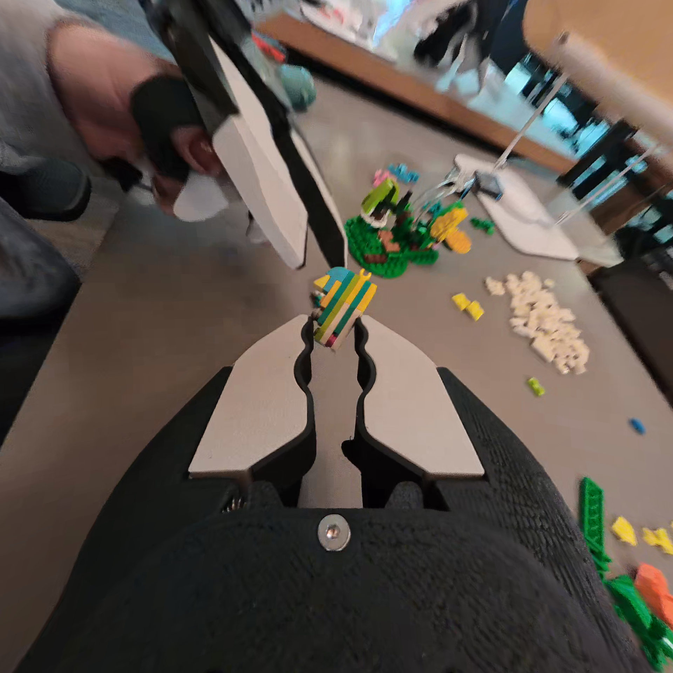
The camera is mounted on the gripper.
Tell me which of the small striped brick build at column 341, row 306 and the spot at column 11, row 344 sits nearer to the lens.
the small striped brick build at column 341, row 306
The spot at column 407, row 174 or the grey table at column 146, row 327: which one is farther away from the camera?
the spot at column 407, row 174
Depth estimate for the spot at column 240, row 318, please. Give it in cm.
19.4 centimetres
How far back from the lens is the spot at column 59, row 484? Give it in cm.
12.3 centimetres
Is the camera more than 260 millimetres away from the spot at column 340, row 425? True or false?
false
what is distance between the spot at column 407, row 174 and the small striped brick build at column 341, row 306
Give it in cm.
33.3 centimetres
